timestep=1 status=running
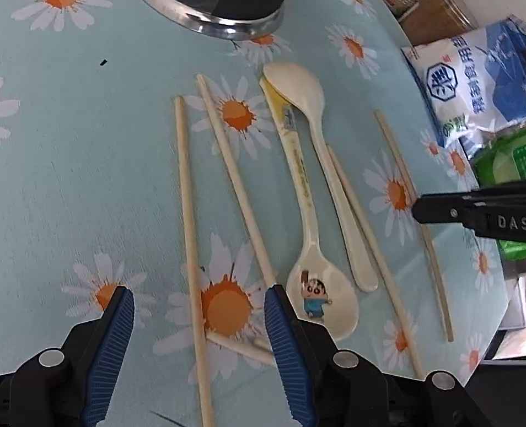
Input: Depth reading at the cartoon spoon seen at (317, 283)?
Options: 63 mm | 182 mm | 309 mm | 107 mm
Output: 182 mm
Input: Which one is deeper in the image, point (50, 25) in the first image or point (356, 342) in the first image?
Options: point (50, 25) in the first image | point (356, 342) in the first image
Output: point (356, 342) in the first image
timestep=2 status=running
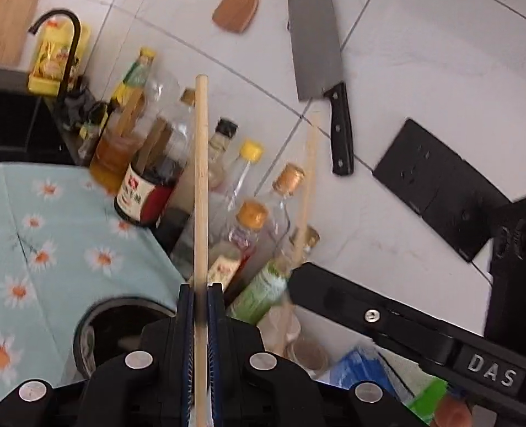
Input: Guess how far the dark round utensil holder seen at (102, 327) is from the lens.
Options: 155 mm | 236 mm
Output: 236 mm
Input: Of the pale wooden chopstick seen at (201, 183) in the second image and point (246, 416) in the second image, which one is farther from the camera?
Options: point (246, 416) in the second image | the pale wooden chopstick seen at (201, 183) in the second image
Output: the pale wooden chopstick seen at (201, 183) in the second image
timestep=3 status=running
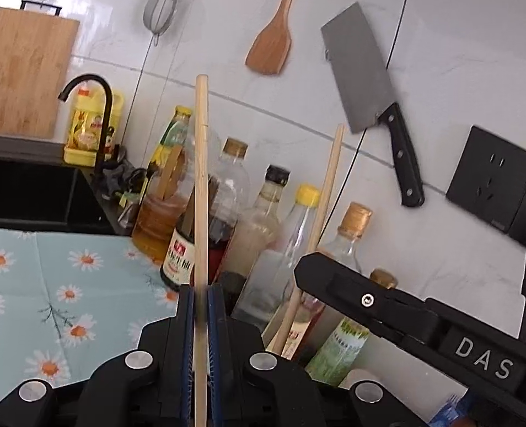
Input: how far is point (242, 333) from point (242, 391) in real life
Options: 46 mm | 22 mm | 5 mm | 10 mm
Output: 22 mm
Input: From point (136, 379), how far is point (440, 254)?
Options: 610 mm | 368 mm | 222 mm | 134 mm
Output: 368 mm
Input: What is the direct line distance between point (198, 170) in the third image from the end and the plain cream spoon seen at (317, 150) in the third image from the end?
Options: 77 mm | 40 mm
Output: 77 mm
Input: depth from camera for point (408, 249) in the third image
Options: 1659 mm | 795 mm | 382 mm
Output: 382 mm
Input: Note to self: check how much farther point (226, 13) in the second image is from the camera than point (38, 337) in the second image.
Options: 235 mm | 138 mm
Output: 235 mm
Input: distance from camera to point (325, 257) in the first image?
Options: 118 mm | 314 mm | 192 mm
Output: 192 mm
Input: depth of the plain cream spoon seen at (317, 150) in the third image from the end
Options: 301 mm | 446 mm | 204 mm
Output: 204 mm
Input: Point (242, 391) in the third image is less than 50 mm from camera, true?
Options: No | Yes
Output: No
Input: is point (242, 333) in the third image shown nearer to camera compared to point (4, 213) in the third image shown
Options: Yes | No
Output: Yes
